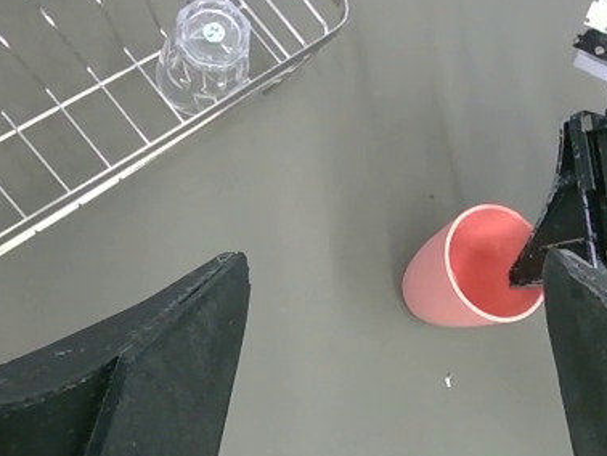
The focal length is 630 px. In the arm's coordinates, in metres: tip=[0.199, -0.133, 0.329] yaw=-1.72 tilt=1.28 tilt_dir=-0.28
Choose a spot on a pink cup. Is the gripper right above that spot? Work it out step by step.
Pink cup: at (471, 268)
Going straight down, the gripper lands at: (219, 374)
Offset right in the picture: about 0.166 m
Offset up in the picture: about 0.077 m
Picture right, in the arm's axes = (cos(yaw), sin(yaw)) = (cos(-1.72), sin(-1.72)) = (-0.149, -0.989)
Picture up, in the arm's axes = (-sin(yaw), cos(yaw)) = (0.989, -0.149)
Move = offset right * picture right + offset up * picture up = 0.166 * (-0.149, -0.989) + 0.077 * (0.989, -0.149) = (0.051, -0.176) m
New position = tip + move = (0.199, -0.133) + (0.051, -0.176) = (0.250, -0.309) m
Distance to move = sqrt(0.051^2 + (-0.176)^2) = 0.183 m
Lined up (within 0.02 m)? 0.183 >= 0.02, so no
